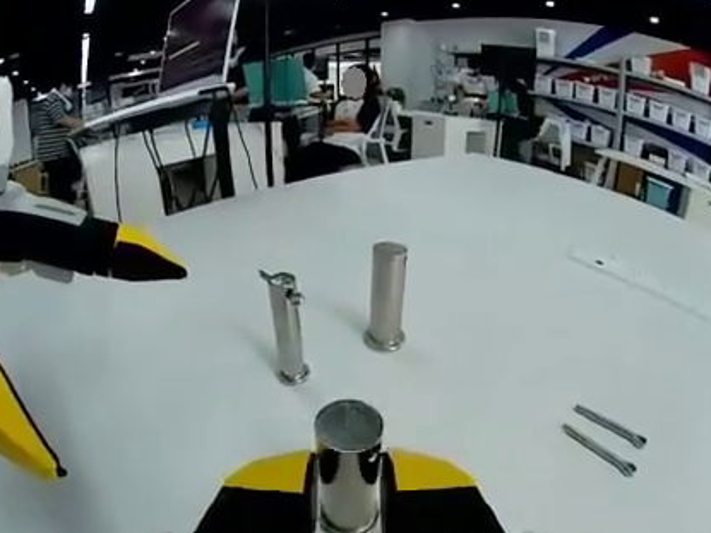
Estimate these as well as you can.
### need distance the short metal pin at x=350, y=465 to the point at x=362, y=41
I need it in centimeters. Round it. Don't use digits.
Six hundred forty-nine centimetres

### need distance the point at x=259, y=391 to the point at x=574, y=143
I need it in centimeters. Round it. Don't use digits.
Five hundred forty-eight centimetres

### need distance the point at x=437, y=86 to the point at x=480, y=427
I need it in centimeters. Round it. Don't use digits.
Five hundred eighty-seven centimetres

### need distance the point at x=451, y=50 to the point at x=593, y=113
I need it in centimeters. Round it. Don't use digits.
Two hundred forty-one centimetres

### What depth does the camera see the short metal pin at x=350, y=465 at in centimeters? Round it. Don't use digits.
Nine centimetres

